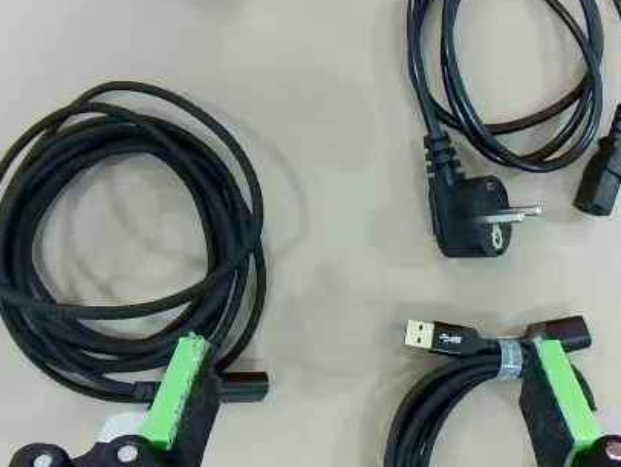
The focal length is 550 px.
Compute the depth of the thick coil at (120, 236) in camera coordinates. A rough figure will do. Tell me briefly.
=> 25 cm from the camera.
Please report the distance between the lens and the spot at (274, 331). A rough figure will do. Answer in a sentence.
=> I'd say 25 cm.
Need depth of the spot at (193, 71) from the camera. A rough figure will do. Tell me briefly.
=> Maybe 26 cm.
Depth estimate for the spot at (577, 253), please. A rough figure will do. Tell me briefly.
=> Around 27 cm.
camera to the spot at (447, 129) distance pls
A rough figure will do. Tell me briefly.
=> Looks like 27 cm.
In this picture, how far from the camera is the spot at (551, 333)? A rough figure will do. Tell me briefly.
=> 25 cm.
